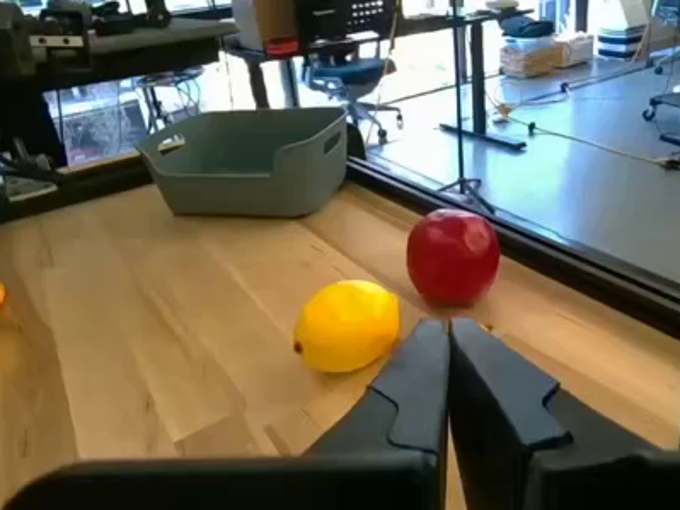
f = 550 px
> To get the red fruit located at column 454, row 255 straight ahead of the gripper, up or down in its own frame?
Down.
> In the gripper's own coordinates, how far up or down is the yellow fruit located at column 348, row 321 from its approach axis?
Down: 9.7 centimeters.
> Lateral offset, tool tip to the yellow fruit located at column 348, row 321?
Left: 4.2 centimeters.
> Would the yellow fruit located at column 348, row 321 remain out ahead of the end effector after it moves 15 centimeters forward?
Yes.
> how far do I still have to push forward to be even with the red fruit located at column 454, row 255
24.6 centimeters.
